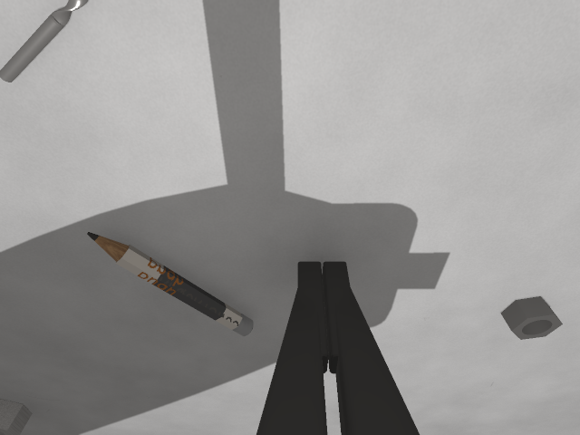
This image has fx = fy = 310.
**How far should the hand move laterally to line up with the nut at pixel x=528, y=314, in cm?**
9.7 right

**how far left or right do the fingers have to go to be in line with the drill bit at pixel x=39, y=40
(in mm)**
78 left

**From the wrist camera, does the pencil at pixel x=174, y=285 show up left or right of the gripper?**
left

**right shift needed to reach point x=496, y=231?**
Yes.

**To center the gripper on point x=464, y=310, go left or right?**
right

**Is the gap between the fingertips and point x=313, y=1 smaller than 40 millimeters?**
No.

